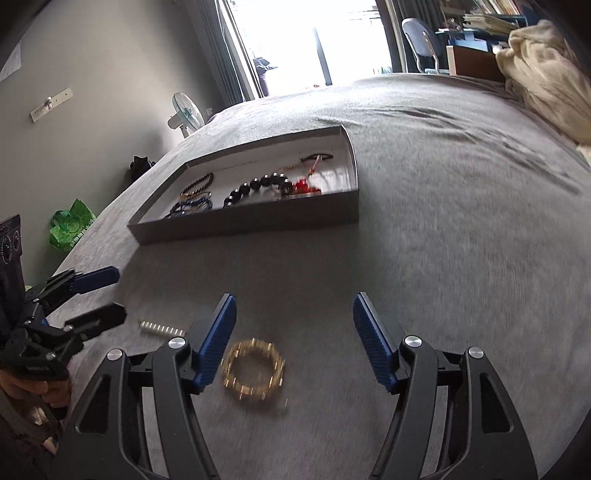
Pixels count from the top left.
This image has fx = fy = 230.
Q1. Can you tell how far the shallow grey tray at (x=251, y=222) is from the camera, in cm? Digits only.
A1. 21

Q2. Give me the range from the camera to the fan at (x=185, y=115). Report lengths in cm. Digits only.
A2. 147

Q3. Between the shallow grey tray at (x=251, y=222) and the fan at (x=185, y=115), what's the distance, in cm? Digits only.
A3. 180

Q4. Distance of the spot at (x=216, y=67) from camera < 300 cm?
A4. yep

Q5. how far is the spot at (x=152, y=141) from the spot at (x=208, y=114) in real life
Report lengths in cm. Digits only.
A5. 85

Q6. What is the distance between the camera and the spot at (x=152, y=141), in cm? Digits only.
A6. 147

